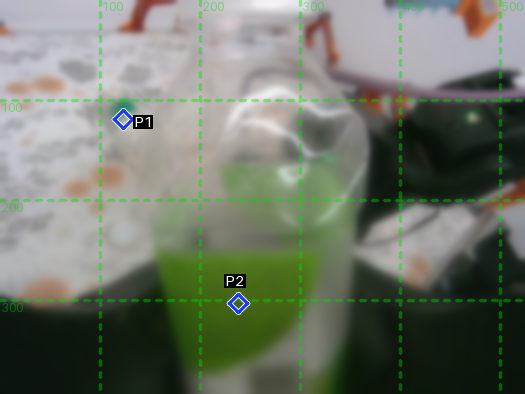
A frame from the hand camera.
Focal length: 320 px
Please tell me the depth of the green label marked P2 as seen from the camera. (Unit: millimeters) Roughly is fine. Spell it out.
seventy-five millimetres
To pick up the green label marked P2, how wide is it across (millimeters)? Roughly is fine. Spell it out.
thirty-four millimetres
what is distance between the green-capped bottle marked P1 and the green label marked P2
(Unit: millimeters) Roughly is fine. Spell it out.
four hundred twenty millimetres
